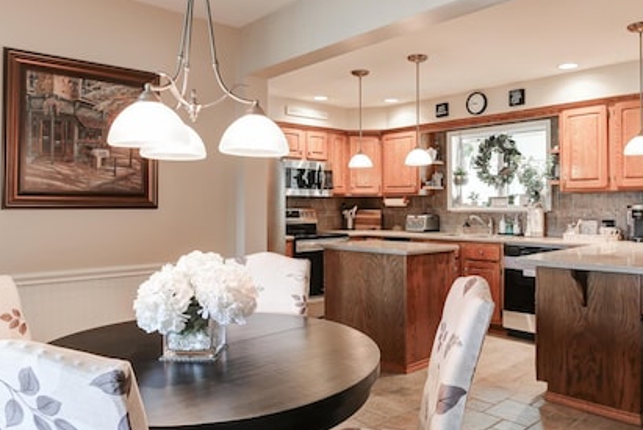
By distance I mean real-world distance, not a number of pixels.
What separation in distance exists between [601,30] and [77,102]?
349cm

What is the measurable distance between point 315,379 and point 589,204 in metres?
4.37

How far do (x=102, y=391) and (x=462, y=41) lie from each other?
3.67 m

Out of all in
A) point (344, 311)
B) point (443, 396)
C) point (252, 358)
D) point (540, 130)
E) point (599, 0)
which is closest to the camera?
point (443, 396)

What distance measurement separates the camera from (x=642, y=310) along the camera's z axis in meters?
2.74

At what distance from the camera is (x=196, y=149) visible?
1.80 metres

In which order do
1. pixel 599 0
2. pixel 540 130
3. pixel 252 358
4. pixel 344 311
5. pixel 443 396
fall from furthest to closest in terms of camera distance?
1. pixel 540 130
2. pixel 344 311
3. pixel 599 0
4. pixel 252 358
5. pixel 443 396

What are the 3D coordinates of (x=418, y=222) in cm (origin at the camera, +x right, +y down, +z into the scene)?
(118, 9, 606)

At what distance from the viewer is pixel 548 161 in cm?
507

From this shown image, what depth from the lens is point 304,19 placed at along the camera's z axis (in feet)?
9.99

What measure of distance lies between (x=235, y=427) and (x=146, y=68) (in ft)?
8.61

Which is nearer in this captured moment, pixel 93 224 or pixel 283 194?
pixel 93 224

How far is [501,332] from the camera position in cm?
493

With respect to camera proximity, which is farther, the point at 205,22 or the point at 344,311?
the point at 344,311

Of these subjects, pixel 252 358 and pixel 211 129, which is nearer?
pixel 252 358

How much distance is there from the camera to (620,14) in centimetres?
321

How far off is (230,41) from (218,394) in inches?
112

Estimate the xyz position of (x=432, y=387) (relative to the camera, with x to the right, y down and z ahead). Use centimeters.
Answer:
(33, 52, 151)

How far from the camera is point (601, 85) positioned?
4.50 metres

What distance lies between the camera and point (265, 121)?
72.5 inches

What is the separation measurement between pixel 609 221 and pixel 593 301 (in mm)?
2060

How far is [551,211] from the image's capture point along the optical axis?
508cm

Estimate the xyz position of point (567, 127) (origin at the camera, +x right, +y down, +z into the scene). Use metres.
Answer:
(2.35, -0.84, 4.74)
